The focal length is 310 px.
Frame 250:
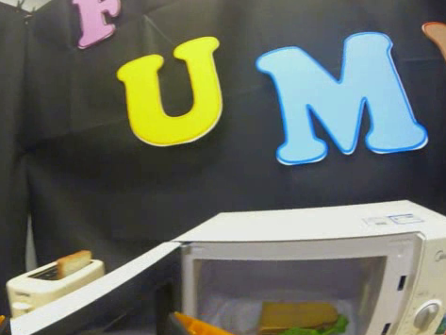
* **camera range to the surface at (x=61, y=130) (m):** 0.871
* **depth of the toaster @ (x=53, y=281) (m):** 0.422
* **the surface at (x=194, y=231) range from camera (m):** 0.462
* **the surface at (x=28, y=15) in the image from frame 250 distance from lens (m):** 0.993
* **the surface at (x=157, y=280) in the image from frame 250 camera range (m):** 0.302
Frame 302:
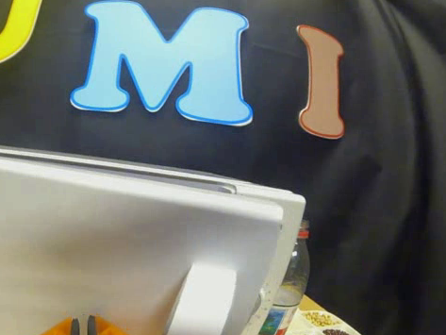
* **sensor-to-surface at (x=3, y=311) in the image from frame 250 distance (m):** 0.715
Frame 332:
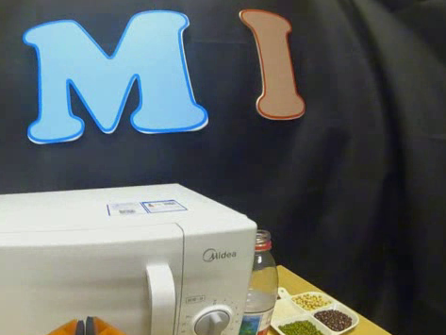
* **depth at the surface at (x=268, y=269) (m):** 0.323
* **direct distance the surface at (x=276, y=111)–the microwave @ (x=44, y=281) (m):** 0.598
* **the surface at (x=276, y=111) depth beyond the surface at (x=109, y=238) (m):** 0.454
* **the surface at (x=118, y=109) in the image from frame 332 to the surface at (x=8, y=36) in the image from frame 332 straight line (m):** 0.303
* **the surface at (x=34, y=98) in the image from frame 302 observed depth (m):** 0.494
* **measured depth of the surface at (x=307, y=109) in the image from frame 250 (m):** 0.656
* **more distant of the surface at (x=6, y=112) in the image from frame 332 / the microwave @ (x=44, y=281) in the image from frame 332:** surface at (x=6, y=112) in the image from frame 332
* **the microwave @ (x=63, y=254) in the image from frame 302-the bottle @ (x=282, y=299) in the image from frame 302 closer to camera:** microwave
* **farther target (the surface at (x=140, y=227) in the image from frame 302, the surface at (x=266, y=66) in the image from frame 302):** surface at (x=266, y=66) in the image from frame 302
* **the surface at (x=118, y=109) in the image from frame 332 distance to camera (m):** 0.544
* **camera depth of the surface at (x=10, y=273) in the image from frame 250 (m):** 0.767
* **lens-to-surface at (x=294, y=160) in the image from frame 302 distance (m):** 0.650
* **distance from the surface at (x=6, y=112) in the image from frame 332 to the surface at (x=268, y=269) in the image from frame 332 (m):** 0.540
